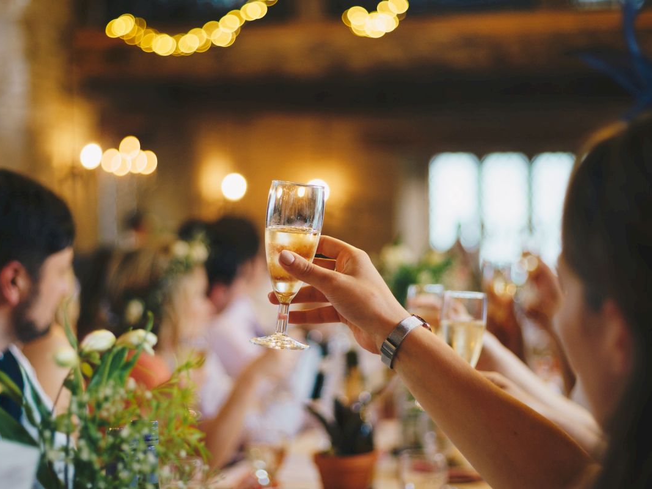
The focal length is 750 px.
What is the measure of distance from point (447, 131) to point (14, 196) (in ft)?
28.7

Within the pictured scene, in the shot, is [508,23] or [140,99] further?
[140,99]

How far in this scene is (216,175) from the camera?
1059 centimetres

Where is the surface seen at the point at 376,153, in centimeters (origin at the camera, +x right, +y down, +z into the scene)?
(69, -125, 1037)

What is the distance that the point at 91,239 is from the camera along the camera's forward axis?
9.10 m

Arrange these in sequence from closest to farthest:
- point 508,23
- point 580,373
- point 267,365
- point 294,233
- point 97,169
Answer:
point 580,373, point 294,233, point 267,365, point 508,23, point 97,169

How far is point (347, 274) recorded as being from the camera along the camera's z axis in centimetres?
129

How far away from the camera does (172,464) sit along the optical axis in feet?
3.39

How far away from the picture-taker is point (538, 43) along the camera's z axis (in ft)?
25.2

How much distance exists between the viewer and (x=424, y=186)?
1039cm

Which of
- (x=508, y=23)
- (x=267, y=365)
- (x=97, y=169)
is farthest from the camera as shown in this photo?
(x=97, y=169)

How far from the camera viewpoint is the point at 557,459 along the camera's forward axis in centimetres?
115

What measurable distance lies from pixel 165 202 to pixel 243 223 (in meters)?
6.38

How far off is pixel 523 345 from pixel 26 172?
638 centimetres

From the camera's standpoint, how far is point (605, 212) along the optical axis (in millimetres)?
895

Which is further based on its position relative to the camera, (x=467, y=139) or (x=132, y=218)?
(x=467, y=139)

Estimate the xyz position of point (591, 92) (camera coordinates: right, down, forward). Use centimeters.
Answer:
(327, -187, 938)

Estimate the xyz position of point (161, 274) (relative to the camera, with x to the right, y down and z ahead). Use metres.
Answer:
(-0.67, 0.12, 3.04)

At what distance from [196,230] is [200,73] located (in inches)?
161

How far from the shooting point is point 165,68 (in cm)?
825

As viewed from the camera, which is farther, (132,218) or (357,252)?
(132,218)

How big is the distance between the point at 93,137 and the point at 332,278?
866cm

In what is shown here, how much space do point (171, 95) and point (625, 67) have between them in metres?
9.63
